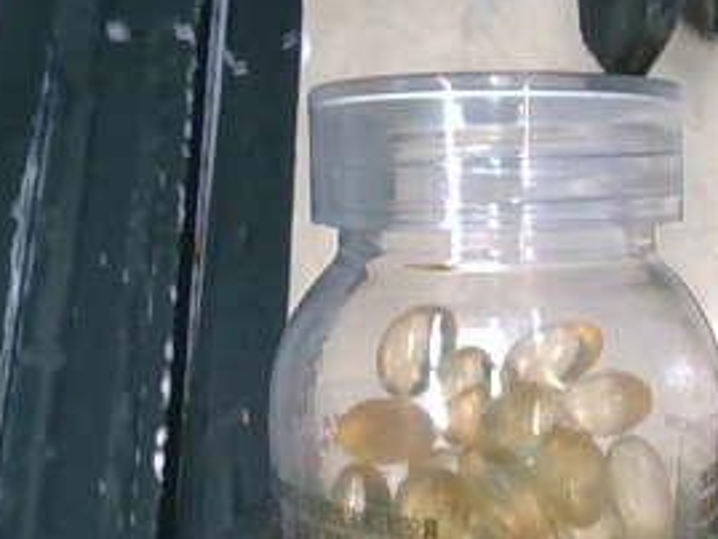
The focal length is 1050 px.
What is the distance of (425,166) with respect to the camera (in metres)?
0.101

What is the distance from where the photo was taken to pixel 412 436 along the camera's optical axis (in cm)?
10.1

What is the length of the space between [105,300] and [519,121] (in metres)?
0.311

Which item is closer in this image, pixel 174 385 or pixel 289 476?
pixel 289 476

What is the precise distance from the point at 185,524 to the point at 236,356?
59 mm

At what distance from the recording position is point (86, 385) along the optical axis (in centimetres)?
37.7

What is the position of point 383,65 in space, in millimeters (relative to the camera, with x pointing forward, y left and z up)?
(398, -10, 74)

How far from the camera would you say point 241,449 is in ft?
1.169

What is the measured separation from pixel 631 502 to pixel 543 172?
33mm

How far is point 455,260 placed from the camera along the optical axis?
0.337ft

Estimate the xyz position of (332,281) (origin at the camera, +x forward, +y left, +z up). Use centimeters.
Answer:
(11.3, 0.3, -0.1)

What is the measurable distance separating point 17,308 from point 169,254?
0.192 feet

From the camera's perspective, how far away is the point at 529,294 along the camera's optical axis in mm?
101

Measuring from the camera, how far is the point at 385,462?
0.101 metres

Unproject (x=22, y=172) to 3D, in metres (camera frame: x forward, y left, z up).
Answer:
(0.423, 0.125, 0.035)

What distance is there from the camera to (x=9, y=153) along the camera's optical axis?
1.408 feet

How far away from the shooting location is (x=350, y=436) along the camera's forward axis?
0.341ft

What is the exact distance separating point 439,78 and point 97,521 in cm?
28.9

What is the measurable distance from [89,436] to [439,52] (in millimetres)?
183
